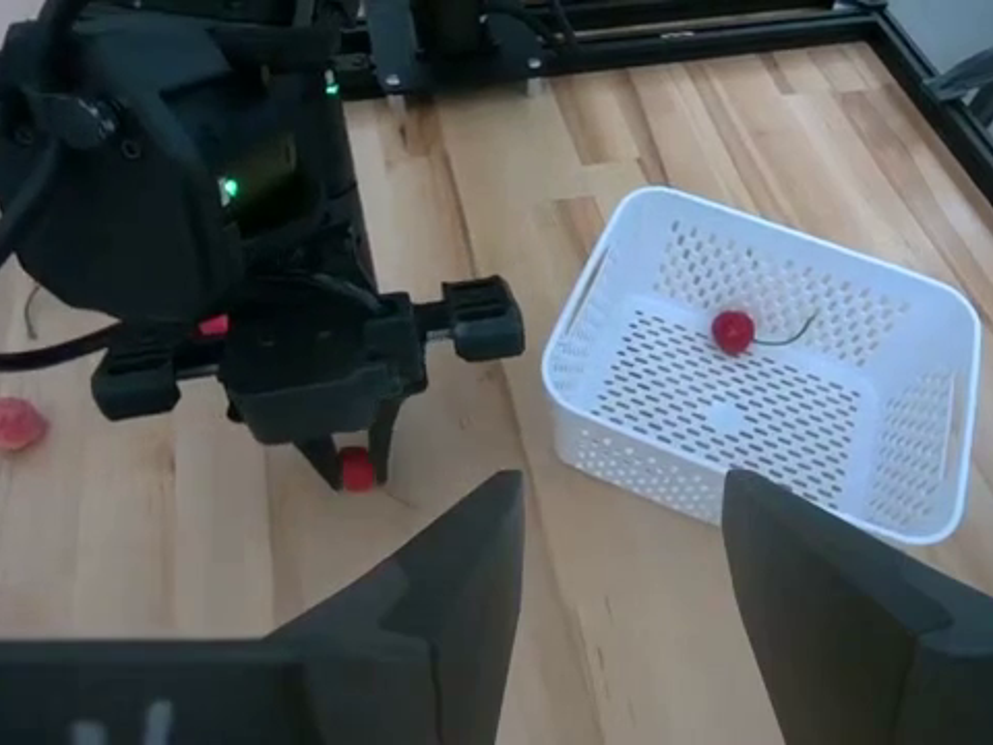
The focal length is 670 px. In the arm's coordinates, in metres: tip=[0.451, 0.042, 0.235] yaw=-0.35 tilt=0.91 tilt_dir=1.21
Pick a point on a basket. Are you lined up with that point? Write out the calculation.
Basket: pixel (834, 412)
Where the gripper would land if lowered straight down: (583, 685)
Gap right in the image ≈ 0.149 m
Gap up in the image ≈ 0.148 m
Image right, in the arm's axes = (cos(yaw), sin(yaw)) = (cos(-0.35), sin(-0.35)) = (0.939, -0.343)
Image up, in the arm's axes = (-sin(yaw), cos(yaw)) = (0.343, 0.939)
Move = gap right × image right + gap up × image up = 0.149 × (0.939, -0.343) + 0.148 × (0.343, 0.939) = (0.191, 0.088) m
Goal = tip + move = (0.451, 0.042) + (0.191, 0.088) = (0.642, 0.130) m
Distance to move = √(0.191² + 0.088²) = 0.210 m
Lined up (within 0.02 m)? 0.210 ≥ 0.02, so no
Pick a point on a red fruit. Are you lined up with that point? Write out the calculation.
Red fruit: pixel (11, 425)
Where the gripper would land if lowered straight down: (583, 685)
Gap right in the image ≈ -0.297 m
Gap up in the image ≈ 0.117 m
Image right, in the arm's axes = (cos(yaw), sin(yaw)) = (cos(-0.35), sin(-0.35)) = (0.939, -0.343)
Image up, in the arm's axes = (-sin(yaw), cos(yaw)) = (0.343, 0.939)
Move = gap right × image right + gap up × image up = -0.297 × (0.939, -0.343) + 0.117 × (0.343, 0.939) = (-0.239, 0.212) m
Goal = tip + move = (0.451, 0.042) + (-0.239, 0.212) = (0.212, 0.254) m
Distance to move = √((-0.239)² + 0.212²) = 0.319 m
Lined up (within 0.02 m)? 0.319 ≥ 0.02, so no
